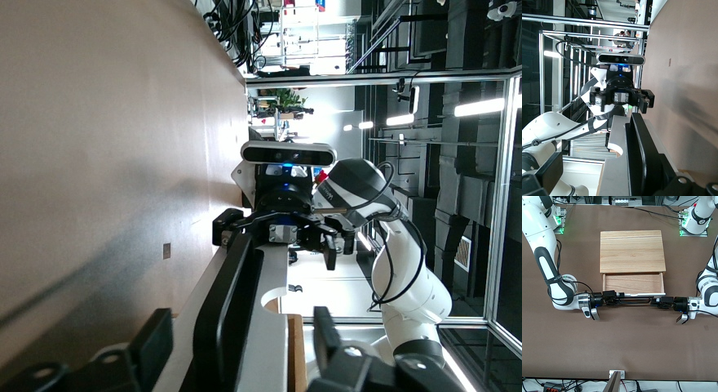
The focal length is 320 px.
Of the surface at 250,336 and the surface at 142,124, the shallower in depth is the surface at 250,336.
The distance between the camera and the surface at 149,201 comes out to 0.441 m.
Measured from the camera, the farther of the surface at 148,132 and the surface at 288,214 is the surface at 148,132.
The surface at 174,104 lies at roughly 0.551 m from the camera.
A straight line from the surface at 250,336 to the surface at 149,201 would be 0.293 m long.
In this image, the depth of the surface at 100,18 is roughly 0.333 m.
